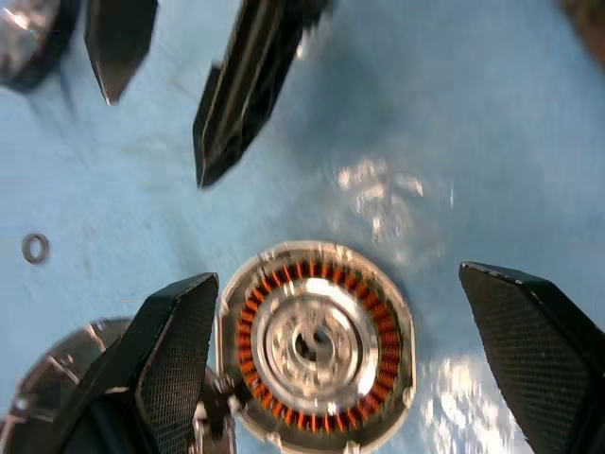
Query: How far apart, point to point, are the motor housing seen at (318, 344) and the point at (448, 59)? Give it in centimeters. A rough figure will do. Don't use digits.
Result: Fourteen centimetres
Query: Find the depth of the point at (201, 165). Give it in centimeters. A rough figure will do. Don't use digits.
Result: Fourteen centimetres
Query: From where this photo was taken, how far away is the point at (507, 317)? Give it in centimeters. A rough figure will do. Don't use digits.
Result: Eight centimetres
Query: What's the depth to the motor housing seen at (318, 344)? Give it in centimeters. A rough figure will do. Don't use digits.
Result: Sixteen centimetres
Query: Depth to the point at (448, 59), please. Give it in centimeters. A rough figure will do. Don't use digits.
Result: Seventeen centimetres
Query: What is the true 3D distance from the point at (527, 168) to the point at (440, 208)? Give it in centimeters. A rough figure will do. Don't use digits.
Result: Four centimetres
